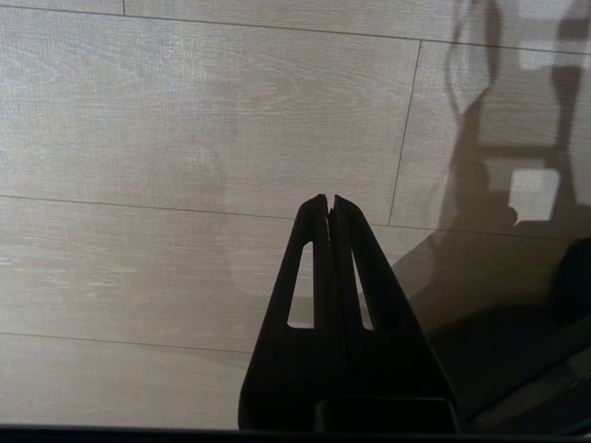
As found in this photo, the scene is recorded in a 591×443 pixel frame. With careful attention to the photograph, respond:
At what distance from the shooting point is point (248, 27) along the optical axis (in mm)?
389

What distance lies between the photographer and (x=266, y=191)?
45.0 centimetres

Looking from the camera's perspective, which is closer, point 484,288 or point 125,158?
point 125,158

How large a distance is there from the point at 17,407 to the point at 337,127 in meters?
0.608

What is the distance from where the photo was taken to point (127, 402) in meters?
0.571

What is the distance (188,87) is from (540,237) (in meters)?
0.427

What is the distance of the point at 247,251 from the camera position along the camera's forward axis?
478mm

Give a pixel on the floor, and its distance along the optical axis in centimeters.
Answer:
[83, 123], 42.7 centimeters

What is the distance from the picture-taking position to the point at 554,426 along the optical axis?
26.8 cm

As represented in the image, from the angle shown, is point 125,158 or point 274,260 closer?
point 125,158

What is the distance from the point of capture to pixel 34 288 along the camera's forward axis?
1.660 feet

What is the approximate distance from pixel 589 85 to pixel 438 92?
150mm

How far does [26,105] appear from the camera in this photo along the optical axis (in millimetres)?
421

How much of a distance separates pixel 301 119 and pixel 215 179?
115 mm

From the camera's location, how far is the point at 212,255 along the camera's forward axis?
18.96 inches

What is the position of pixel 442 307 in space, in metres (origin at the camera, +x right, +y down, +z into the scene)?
(0.185, 0.108, 0.503)

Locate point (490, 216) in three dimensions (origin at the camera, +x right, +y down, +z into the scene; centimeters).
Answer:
(22.3, -0.5, 45.7)

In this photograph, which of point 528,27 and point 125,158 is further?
point 125,158
